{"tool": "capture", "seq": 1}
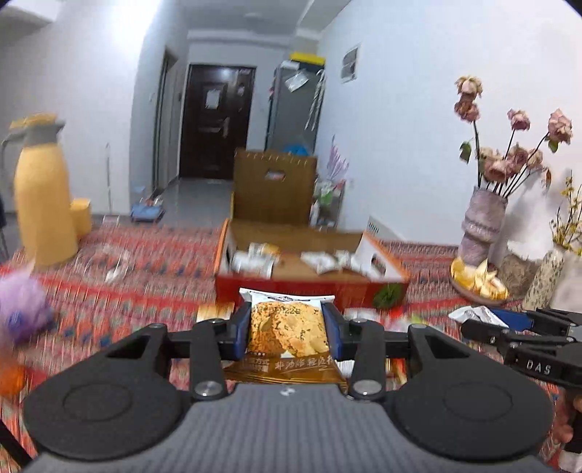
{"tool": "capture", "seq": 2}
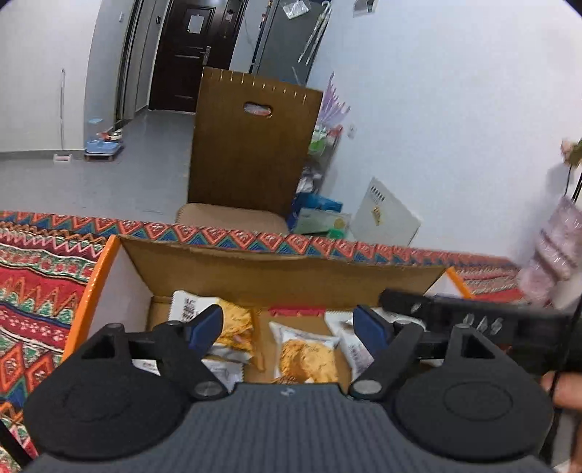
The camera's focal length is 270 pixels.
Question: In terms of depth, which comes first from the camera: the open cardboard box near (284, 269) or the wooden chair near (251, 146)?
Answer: The open cardboard box

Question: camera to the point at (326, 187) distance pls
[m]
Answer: 1.80 m

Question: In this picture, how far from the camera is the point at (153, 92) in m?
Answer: 3.41 m

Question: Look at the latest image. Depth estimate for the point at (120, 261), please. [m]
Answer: 0.17 m

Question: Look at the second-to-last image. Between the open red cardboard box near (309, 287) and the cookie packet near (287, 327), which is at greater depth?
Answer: The open red cardboard box

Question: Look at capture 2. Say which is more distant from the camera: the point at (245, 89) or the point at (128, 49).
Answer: The point at (128, 49)

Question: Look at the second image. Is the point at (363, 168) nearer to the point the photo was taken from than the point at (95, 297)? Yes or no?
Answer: No

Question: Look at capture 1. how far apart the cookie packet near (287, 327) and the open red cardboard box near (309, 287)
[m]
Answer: 0.28 m

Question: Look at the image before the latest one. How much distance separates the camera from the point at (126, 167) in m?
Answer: 2.31 m

